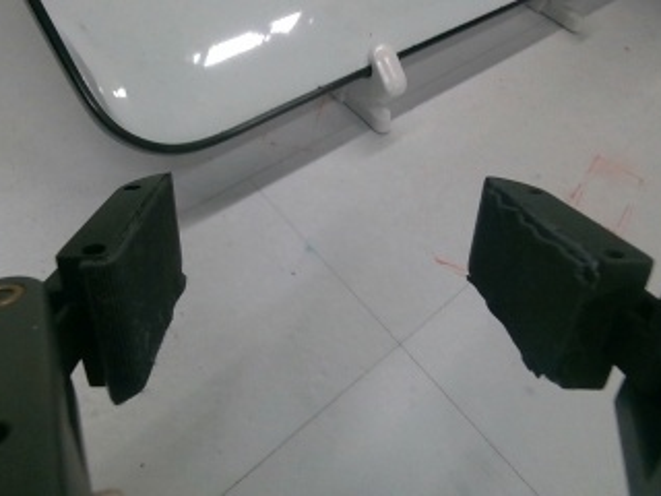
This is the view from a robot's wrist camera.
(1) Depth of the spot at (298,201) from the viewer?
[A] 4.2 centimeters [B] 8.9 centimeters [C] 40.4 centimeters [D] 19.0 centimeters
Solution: [D] 19.0 centimeters
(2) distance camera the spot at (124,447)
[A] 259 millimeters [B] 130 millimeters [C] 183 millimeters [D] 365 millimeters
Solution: [B] 130 millimeters
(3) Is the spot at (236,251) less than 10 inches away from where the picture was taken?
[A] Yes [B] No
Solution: [A] Yes
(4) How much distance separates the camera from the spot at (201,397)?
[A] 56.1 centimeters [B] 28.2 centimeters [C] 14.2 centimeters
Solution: [C] 14.2 centimeters
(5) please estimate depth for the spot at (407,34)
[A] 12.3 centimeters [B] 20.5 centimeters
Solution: [B] 20.5 centimeters
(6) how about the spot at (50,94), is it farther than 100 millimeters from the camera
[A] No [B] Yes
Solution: [B] Yes
